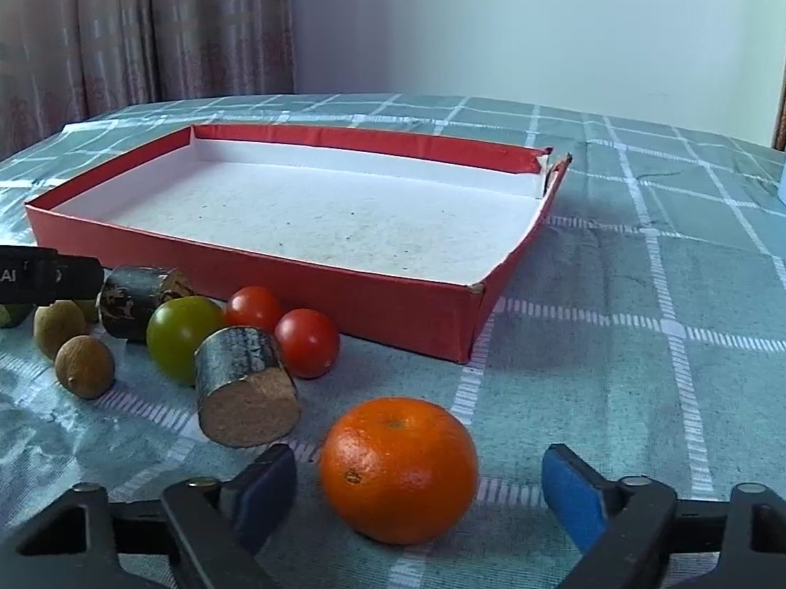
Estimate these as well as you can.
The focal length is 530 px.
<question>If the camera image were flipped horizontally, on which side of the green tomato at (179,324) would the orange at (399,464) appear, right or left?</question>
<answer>left</answer>
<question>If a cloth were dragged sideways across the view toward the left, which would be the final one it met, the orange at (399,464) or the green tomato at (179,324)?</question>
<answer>the green tomato</answer>
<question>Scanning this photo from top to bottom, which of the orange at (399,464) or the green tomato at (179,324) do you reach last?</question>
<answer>the orange</answer>
